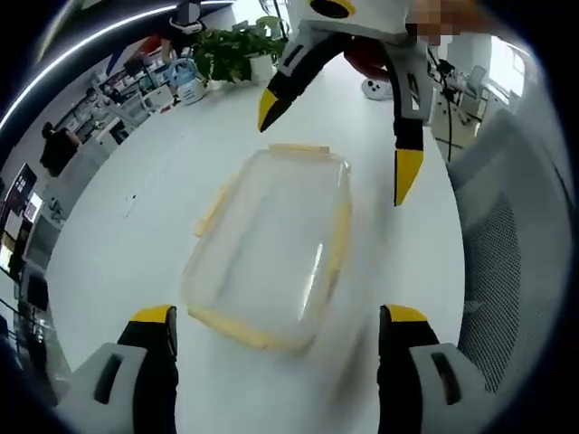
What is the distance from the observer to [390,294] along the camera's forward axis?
163 millimetres

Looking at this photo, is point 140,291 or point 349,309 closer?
point 349,309

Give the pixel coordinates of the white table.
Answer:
[118,244]

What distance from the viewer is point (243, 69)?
0.50m

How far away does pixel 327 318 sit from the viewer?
6.40 inches

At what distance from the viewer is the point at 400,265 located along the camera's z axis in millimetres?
176

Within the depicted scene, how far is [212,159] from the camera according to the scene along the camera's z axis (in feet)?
1.09

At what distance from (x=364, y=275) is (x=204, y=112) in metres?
0.62

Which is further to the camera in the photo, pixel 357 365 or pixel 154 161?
pixel 154 161

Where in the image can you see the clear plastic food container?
(271, 249)

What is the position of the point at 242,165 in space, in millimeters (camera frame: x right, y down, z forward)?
(-74, -90, 306)

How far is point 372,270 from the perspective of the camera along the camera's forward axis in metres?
0.18

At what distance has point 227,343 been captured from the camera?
160mm

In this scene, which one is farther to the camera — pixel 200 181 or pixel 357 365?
pixel 200 181

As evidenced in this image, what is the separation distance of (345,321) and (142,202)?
0.41 m

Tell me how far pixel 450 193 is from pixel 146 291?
47.0 cm

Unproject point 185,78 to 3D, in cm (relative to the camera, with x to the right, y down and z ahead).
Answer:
(-40.7, -56.7, 53.4)

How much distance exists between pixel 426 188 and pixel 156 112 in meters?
1.18

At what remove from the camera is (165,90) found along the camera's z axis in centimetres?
203.1

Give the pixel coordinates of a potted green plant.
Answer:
(237,50)

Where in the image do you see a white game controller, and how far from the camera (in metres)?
(376, 89), 0.374 metres
